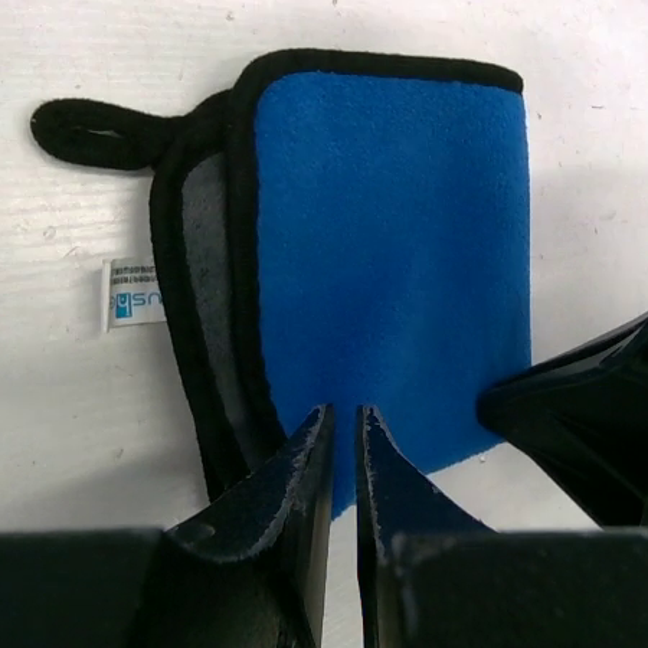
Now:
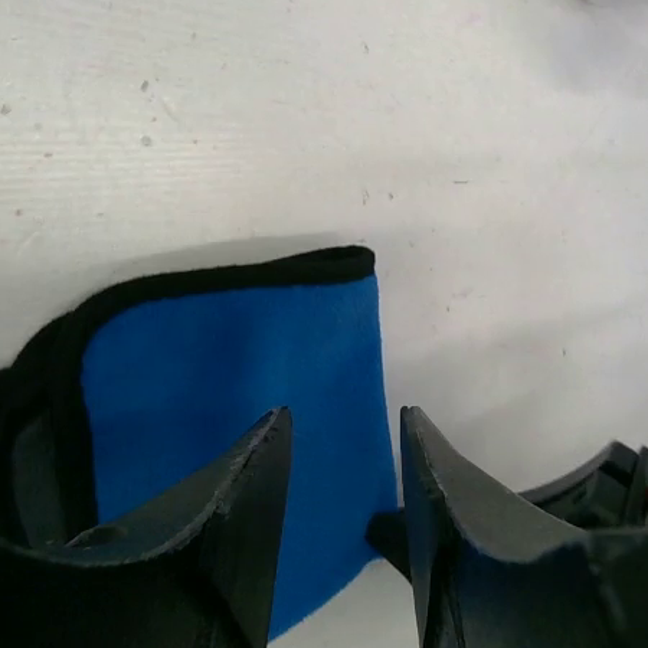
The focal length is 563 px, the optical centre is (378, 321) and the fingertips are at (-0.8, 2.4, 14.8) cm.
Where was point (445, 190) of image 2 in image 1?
[584, 114]
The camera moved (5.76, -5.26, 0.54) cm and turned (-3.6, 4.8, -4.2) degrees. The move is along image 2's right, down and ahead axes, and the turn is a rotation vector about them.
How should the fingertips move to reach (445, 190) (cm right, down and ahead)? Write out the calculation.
In image 1: (584, 114)
Lens distortion: small
With the camera's turn undone = (584, 114) rotated by (3.6, -4.8, 4.2) degrees = (552, 93)
Shift in x = 552 - 445 = 107 px
Pixels from centre = 552 - 378 = 174 px
Depth = (focal length × move right - pixels from centre × move ahead) / shift = (563 × 5.76 - 174 × 0.54) / 107 = (3242.88 - 93.96) / 107 = 3148.92 / 107 = 29.4 cm
Right of the camera = (x - centre x) × depth / focal length = (445 - 378) × 29.4 / 563 = 3.5 cm
Down from the camera = (y - centre y) × depth / focal length = (190 - 321) × 29.4 / 563 = -6.8 cm
From the fingertips = (right, down, depth) - fingertips = (3.5, -6.8, 29.4) - (-0.8, 2.4, 14.8) = (4.3, -9.2, 14.6) cm
If I closed now, would that point be between the fingertips? no
